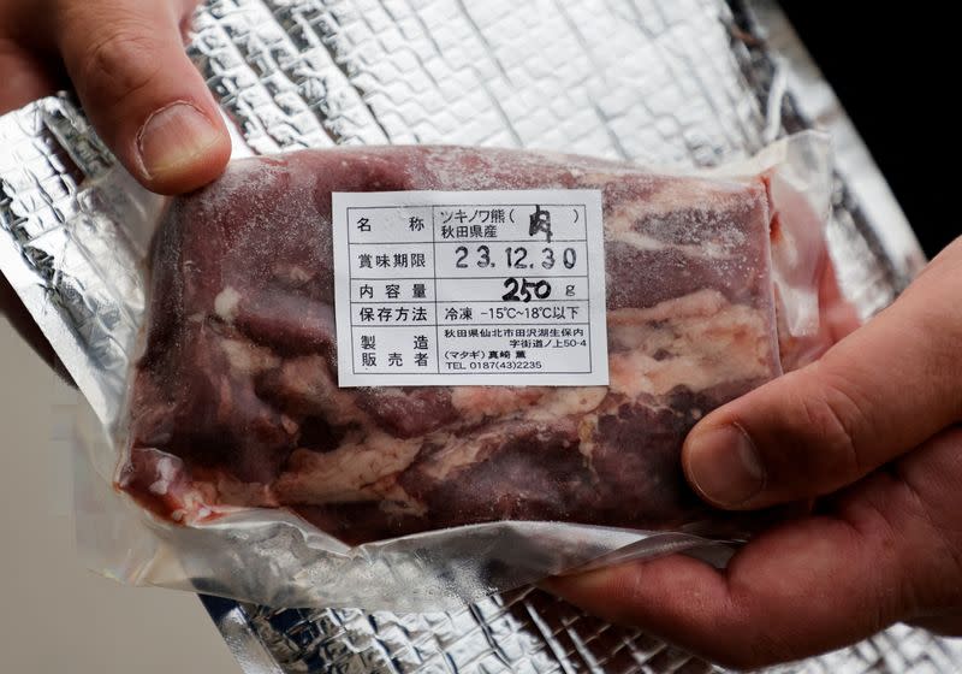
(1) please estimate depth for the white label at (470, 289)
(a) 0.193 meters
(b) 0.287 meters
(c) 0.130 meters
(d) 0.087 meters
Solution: (b) 0.287 meters
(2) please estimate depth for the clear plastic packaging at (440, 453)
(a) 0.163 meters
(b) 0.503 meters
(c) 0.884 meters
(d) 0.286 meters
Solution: (d) 0.286 meters
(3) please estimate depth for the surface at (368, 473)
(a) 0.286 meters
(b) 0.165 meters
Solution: (a) 0.286 meters
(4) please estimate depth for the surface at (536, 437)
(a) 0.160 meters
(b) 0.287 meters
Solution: (b) 0.287 meters
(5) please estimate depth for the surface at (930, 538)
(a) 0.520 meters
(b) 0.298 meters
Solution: (b) 0.298 meters
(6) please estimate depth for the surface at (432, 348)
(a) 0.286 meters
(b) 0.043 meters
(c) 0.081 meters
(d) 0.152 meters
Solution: (a) 0.286 meters
